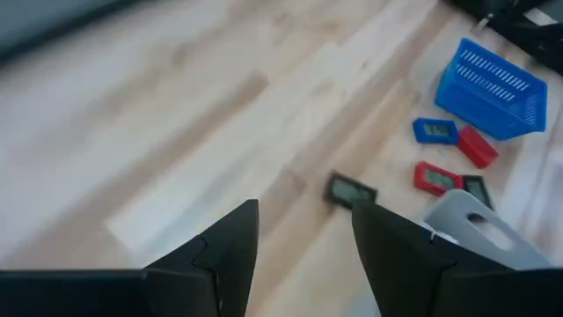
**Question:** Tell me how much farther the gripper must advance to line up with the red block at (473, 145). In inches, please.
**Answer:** about 12.2 in

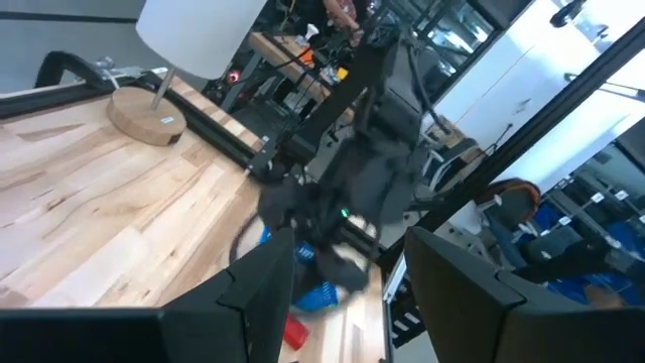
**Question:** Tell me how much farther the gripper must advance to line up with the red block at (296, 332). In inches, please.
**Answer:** about 11.8 in

